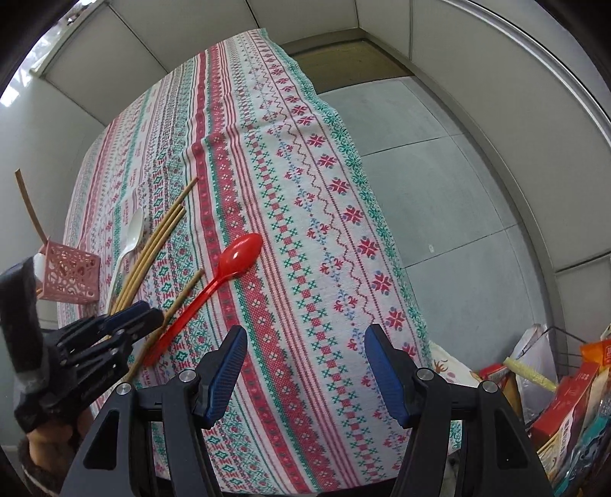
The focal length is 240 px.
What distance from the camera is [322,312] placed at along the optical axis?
17.5 centimetres

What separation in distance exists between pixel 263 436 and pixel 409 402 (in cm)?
16.2

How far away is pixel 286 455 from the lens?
157 mm

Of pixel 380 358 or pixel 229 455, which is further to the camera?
pixel 229 455

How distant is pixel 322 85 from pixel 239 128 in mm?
633

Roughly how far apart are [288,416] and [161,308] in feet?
0.53

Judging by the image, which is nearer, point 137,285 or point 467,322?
point 137,285

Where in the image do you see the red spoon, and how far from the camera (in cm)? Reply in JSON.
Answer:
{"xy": [229, 267], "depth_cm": 19.2}

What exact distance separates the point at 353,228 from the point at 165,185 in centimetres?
23.0

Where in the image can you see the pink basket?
[71, 273]

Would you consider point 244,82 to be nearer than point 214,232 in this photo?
No

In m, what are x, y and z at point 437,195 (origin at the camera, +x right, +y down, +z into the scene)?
(0.310, -0.175, 0.480)

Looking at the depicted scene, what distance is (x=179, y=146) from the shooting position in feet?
0.84

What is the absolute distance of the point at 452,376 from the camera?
0.689ft

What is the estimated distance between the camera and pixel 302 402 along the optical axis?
0.541 feet

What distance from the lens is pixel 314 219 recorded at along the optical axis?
0.19 metres

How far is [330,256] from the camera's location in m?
0.18

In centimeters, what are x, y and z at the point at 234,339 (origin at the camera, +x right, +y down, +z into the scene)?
(-3.3, 3.2, 10.1)

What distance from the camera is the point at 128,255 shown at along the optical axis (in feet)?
0.77
